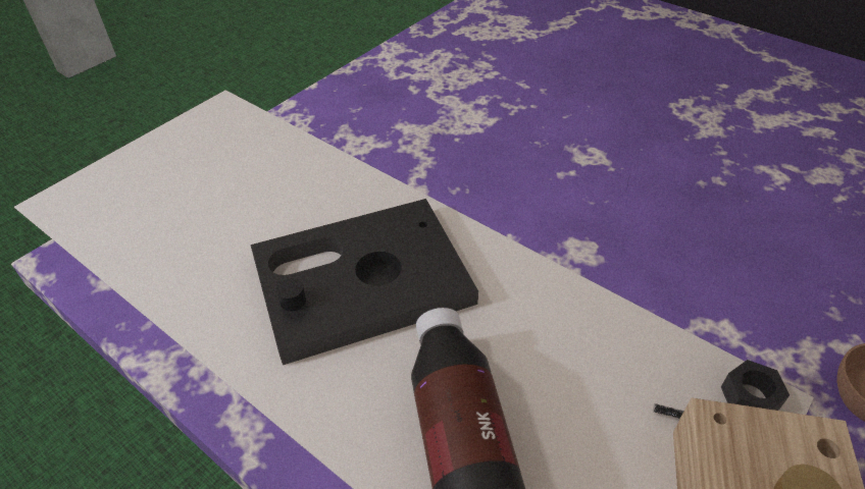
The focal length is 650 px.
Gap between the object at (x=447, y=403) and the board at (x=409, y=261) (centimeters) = 2
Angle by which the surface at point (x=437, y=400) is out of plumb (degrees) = 55
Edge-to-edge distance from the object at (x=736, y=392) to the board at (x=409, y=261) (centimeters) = 17
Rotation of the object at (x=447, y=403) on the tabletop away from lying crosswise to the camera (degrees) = 79
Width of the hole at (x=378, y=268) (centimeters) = 3
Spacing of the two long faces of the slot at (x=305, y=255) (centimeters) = 3
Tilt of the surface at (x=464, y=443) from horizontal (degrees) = 11
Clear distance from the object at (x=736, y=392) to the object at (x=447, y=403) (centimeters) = 15
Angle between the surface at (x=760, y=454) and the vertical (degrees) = 90
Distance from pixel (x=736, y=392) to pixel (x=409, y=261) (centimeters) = 24
